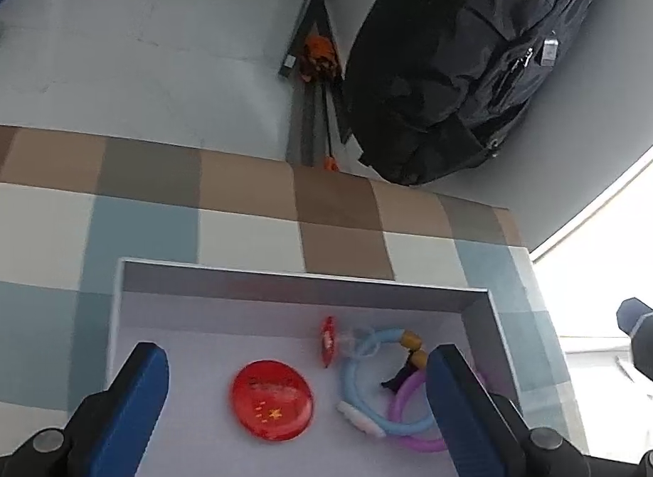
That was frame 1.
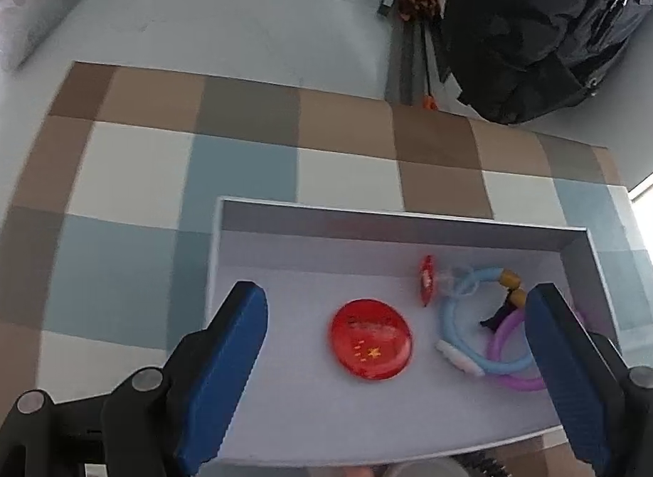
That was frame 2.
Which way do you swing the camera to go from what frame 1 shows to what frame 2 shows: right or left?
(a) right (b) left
b
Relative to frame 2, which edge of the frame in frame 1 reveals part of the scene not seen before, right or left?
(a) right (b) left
a
